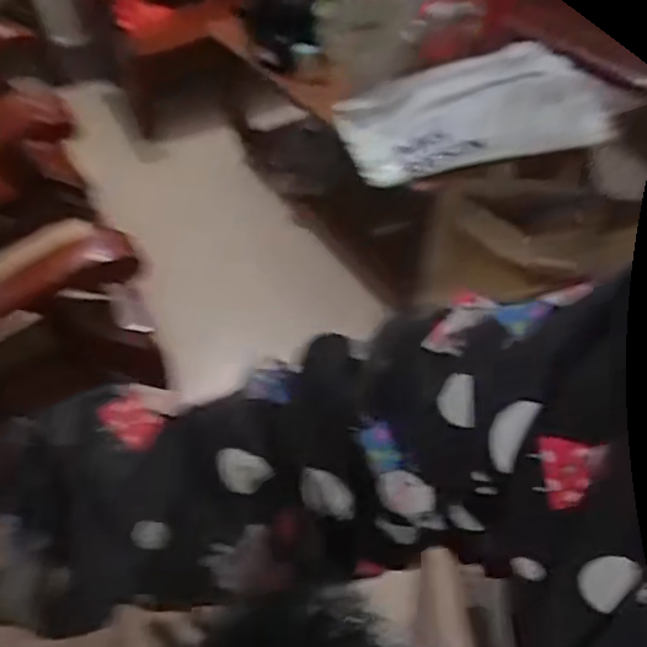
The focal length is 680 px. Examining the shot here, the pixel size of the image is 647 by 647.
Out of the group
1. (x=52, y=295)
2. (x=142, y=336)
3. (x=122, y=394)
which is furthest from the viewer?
(x=142, y=336)

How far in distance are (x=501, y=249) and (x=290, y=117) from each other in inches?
57.97

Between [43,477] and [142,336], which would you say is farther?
[142,336]

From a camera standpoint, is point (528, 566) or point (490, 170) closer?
point (528, 566)

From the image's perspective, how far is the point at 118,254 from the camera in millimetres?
1199

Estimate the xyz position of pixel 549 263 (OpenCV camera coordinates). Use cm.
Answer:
(52.4, -13.9, 159.0)

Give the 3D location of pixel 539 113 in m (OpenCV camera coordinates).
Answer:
(0.462, -0.449, 1.464)

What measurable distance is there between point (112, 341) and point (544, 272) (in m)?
0.972

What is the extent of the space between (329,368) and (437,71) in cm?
139.1

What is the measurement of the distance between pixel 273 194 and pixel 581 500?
6.227ft

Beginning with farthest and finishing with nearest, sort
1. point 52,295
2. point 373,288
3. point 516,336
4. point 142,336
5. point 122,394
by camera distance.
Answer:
point 373,288, point 142,336, point 52,295, point 122,394, point 516,336

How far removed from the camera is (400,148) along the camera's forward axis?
1.421 m

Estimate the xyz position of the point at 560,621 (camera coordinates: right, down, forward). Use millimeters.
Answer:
(101, 127, 292)

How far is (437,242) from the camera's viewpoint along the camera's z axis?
56.91 inches

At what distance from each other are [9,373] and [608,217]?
134.4 cm

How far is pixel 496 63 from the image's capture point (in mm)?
1657

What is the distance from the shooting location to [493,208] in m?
1.450

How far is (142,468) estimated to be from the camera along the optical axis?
13.14 inches

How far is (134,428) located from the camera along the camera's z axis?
1.125 ft

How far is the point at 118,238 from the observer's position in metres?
1.257

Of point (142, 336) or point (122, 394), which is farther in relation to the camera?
point (142, 336)

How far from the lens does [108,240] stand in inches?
48.46

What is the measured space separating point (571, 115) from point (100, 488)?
55.48 inches
